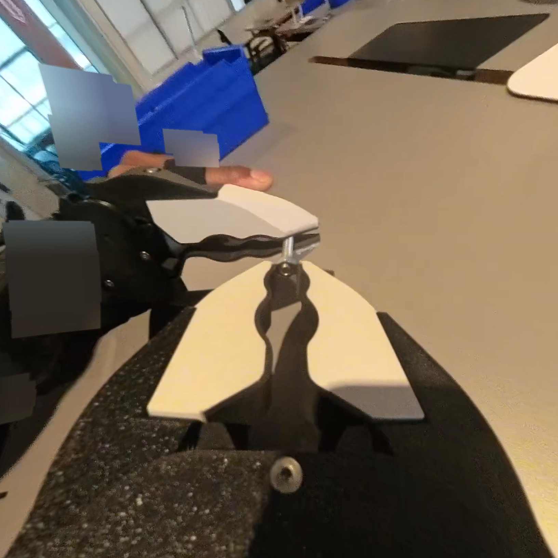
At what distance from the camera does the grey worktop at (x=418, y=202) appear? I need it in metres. 0.214 m
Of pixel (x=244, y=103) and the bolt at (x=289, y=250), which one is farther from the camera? pixel (x=244, y=103)
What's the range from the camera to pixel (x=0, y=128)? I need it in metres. 4.158 m
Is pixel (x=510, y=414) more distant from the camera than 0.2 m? no
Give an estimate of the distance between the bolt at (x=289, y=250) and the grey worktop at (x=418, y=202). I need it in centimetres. 13.3 cm
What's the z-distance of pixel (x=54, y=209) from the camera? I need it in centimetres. 324.3 cm
